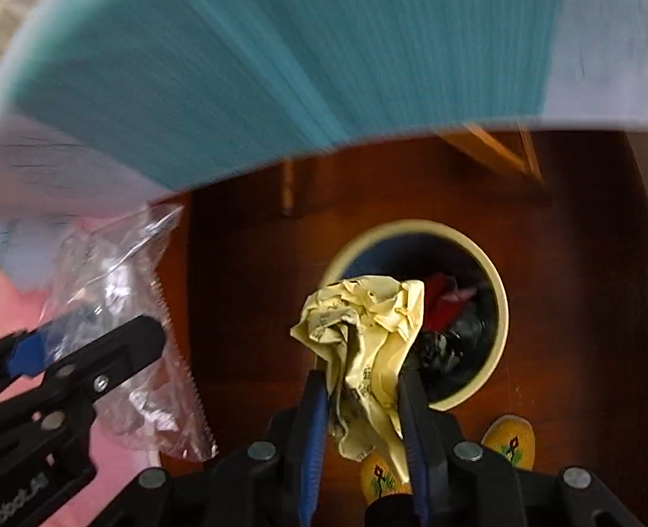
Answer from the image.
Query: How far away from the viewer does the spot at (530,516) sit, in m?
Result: Around 0.055 m.
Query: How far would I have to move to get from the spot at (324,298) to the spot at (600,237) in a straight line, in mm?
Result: Around 671 mm.
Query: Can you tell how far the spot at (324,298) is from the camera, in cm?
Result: Around 12.3 cm.
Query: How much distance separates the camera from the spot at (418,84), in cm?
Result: Around 13.0 cm.
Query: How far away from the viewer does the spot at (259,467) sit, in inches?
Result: Around 2.8 in.
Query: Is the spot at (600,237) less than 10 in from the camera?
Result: No.
